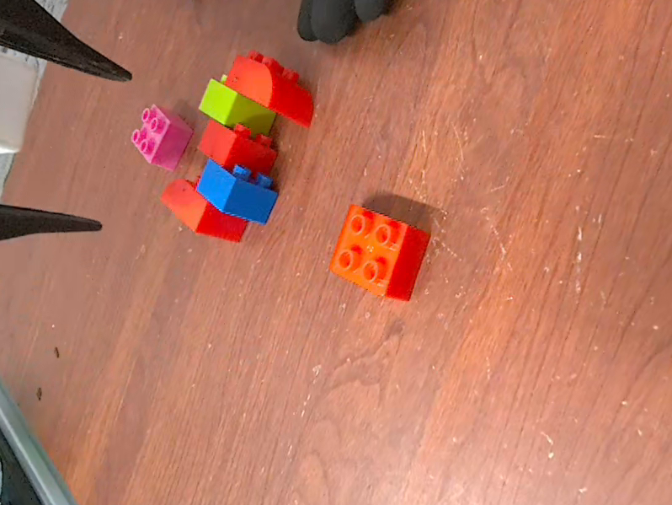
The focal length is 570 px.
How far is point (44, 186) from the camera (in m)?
0.53
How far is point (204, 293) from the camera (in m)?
0.35
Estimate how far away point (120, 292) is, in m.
0.41
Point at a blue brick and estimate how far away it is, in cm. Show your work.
Pixel: (237, 191)
Opposite edges: (201, 178), (274, 205)
Size in the image = sqrt((274 - 201)^2 + (205 - 178)^2) = 78 px
True size: about 4.2 cm
Depth = focal length * true size / size in the image = 570 * 4.2 / 78 = 30.7 cm
